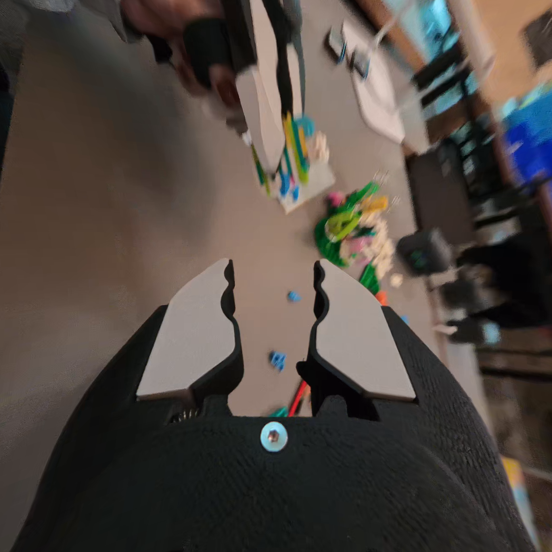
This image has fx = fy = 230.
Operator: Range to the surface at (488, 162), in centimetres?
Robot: 139.8 cm
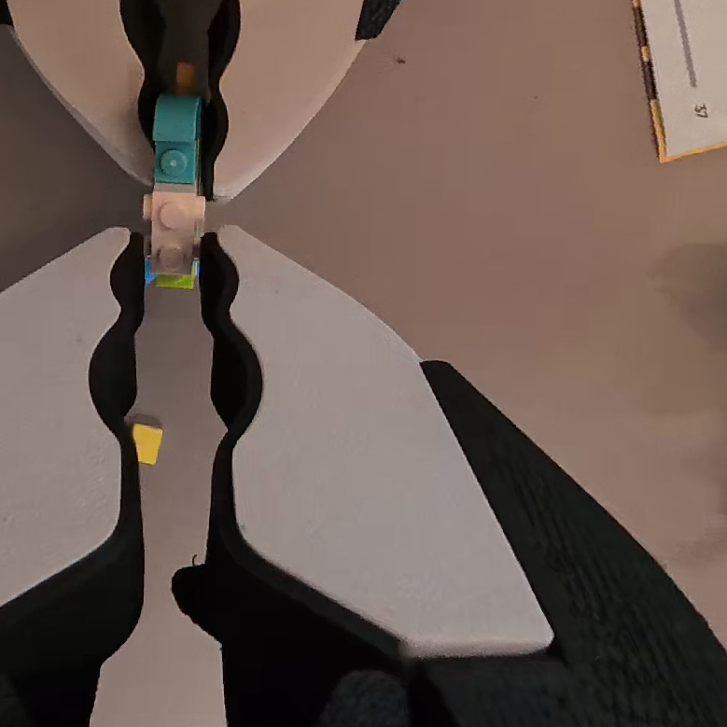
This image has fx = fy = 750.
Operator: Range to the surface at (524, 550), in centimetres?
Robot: 8.0 cm
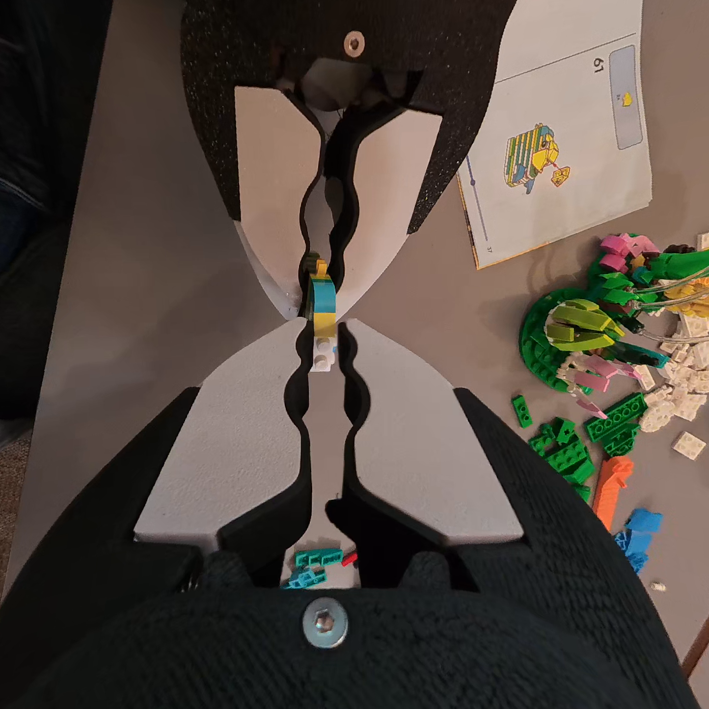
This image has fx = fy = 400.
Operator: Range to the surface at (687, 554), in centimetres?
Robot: 37.1 cm
